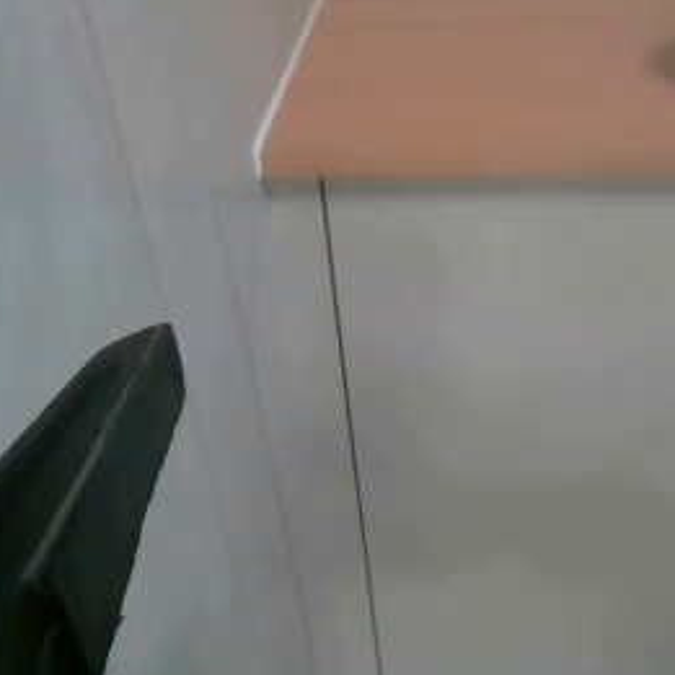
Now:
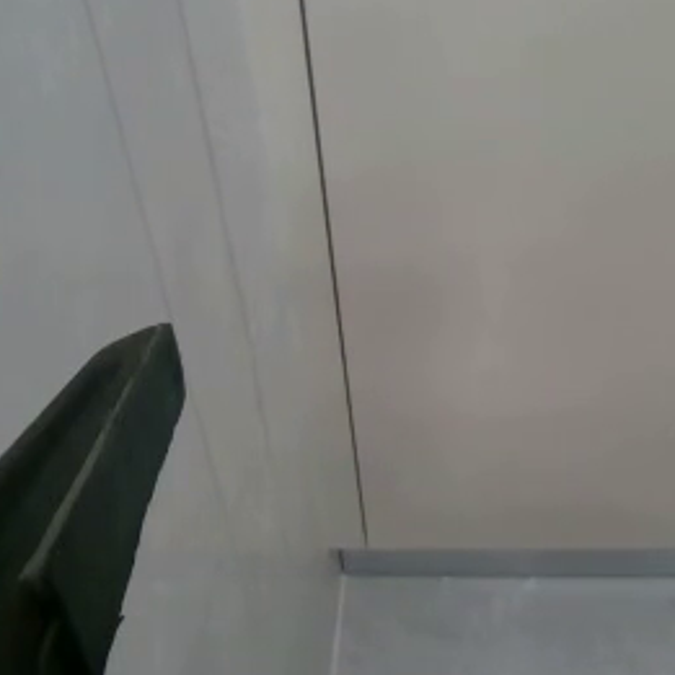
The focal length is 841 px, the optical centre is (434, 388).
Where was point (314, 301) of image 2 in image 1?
[347, 540]
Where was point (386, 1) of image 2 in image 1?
[408, 384]
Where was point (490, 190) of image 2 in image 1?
[484, 486]
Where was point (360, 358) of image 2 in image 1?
[383, 579]
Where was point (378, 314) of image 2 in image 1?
[398, 554]
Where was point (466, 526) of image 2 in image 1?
out of view
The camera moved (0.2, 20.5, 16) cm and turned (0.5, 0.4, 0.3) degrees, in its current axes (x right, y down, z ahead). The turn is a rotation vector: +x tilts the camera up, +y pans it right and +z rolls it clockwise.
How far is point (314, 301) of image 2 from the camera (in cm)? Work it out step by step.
Same point in image 1: (347, 540)
Lens distortion: small
Corrected for the turn = (347, 540) rotated by (-0.5, -0.4, -0.3) degrees = (342, 548)
Disparity in y = 548 - 301 = 247 px
Pixels from centre = 548 - 388 = 160 px
Depth = (focal length × move down - pixels from centre × move ahead) / disparity = (841 × 20.5 - 160 × 16) / 247 = (17240.5 - 2560) / 247 = 14680.5 / 247 = 59.4 cm
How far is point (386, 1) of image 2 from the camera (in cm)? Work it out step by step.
Same point in image 1: (408, 384)
Lens distortion: small
Corrected for the turn = (408, 384) rotated by (-0.5, -0.4, -0.3) degrees = (402, 391)
Disparity in y = 391 - 1 = 390 px
Pixels from centre = 391 - 388 = 3 px
Depth = (focal length × move down - pixels from centre × move ahead) / disparity = (841 × 20.5 - 3 × 16) / 390 = (17240.5 - 48) / 390 = 17192.5 / 390 = 44.1 cm
